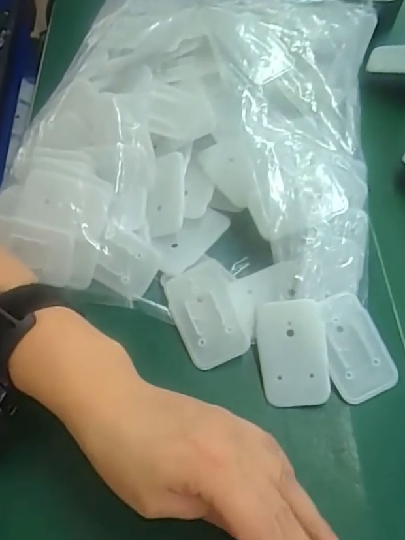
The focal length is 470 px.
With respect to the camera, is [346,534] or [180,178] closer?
[346,534]

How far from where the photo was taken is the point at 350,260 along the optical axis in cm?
33.2

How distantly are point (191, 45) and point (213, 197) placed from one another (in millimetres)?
139

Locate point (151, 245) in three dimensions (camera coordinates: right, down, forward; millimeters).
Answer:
(-38, -19, 350)

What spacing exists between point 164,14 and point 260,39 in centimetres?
8.6

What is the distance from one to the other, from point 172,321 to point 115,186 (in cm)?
10.7

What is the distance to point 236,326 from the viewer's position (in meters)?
0.318

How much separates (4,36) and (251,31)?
1.559ft

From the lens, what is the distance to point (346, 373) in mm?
310

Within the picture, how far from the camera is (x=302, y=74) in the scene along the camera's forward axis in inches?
15.01

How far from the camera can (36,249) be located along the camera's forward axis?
33.8cm

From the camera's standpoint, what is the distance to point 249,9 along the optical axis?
15.54 inches

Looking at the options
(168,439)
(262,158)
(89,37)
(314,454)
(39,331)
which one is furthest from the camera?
(89,37)

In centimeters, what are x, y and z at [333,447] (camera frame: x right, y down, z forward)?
(8.2, 11.1, 29.6)

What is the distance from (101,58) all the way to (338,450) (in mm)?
339

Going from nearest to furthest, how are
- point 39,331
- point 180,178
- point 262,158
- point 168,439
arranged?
point 168,439
point 39,331
point 262,158
point 180,178

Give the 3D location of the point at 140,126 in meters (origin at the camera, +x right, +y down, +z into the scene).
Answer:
(-0.047, -0.108, 0.353)

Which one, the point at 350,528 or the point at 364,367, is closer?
the point at 350,528

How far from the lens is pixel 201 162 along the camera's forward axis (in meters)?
0.380

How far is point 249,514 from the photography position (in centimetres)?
21.9

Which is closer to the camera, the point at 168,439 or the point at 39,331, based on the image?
the point at 168,439

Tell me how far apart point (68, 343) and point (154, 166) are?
6.47 inches

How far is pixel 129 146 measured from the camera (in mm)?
351
